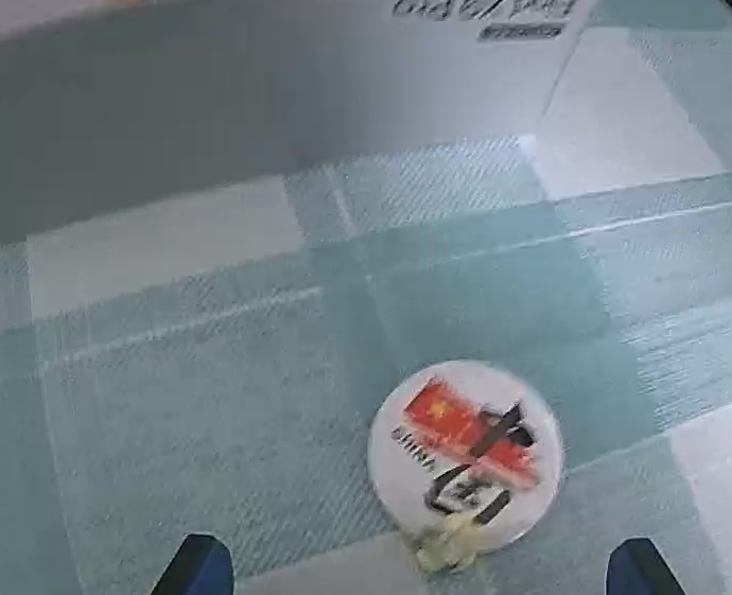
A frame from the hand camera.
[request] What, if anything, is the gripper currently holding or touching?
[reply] Nothing, as far as is visible.
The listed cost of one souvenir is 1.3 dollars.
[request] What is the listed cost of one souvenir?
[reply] 1.3 dollars.
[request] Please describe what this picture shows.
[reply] A round white badge with a red flag design and dark lettering lies on a teal and white checked cloth, with a small yellowish object at its edge, a grey box-like object behind it, and two dark gripper tips at the bottom of the view.
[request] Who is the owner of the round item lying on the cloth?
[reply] The photo cannot tell.
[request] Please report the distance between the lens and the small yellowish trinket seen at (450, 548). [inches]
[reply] 4.9
